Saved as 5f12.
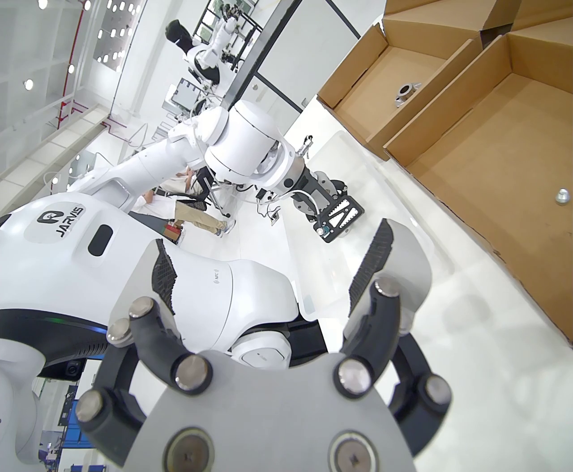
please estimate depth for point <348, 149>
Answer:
Approximately 428 mm.
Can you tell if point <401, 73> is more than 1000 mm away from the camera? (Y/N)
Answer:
N
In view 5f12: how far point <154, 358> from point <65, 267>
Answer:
Best guess: 351 mm.
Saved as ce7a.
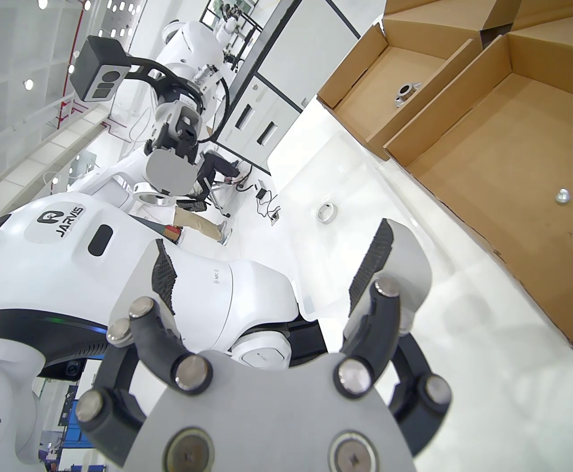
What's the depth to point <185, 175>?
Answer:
262 mm.
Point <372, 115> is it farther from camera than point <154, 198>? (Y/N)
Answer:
Y
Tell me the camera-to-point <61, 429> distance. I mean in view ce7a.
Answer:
It's about 1956 mm away.
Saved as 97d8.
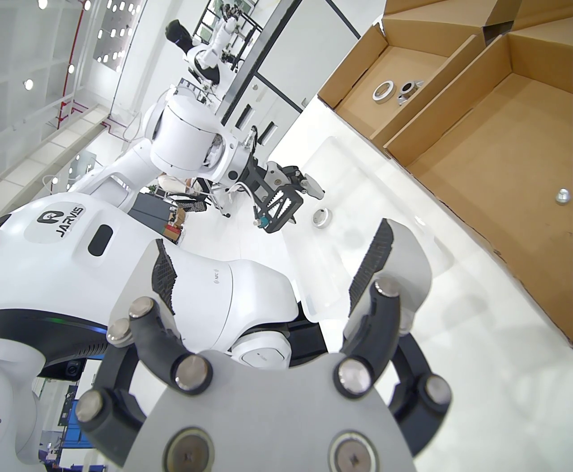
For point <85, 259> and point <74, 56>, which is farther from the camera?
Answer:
That would be point <74, 56>.
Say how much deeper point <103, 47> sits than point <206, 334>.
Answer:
Just about 4595 mm.
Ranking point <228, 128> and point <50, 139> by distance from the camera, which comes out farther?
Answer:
I'd go with point <50, 139>.
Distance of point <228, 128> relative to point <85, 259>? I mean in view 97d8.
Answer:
About 818 mm.
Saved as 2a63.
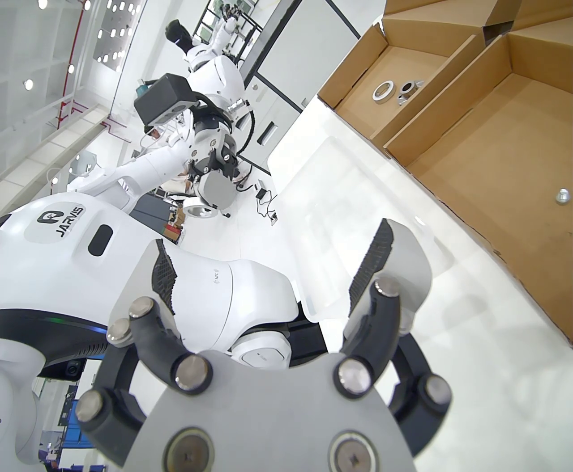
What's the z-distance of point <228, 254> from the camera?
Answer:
Around 2618 mm.
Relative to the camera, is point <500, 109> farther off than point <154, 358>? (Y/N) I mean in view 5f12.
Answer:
Y
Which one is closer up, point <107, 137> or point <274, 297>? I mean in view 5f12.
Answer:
Point <274, 297> is the nearer one.
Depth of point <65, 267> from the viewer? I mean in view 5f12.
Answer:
I'd say 292 mm.
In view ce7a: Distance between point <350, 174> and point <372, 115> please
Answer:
Roughly 155 mm in a straight line.
